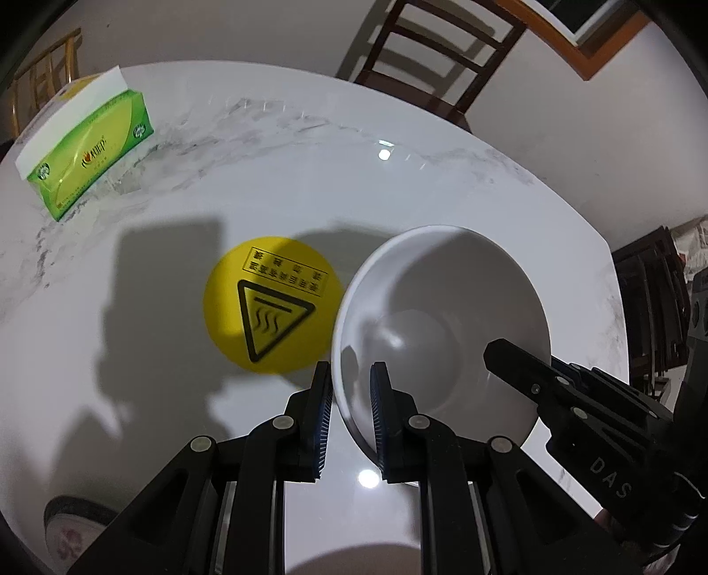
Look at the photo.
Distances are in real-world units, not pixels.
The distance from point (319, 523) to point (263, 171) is 27.6 cm.
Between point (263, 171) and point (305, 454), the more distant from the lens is point (263, 171).
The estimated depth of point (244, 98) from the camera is 22.7 cm.
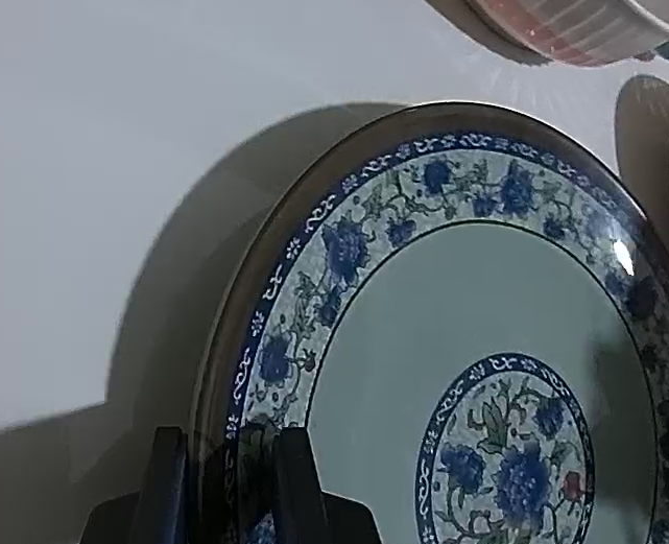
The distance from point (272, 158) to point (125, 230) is 4.5 cm.
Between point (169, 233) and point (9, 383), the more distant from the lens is point (169, 233).
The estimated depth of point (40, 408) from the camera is 11.6 cm.
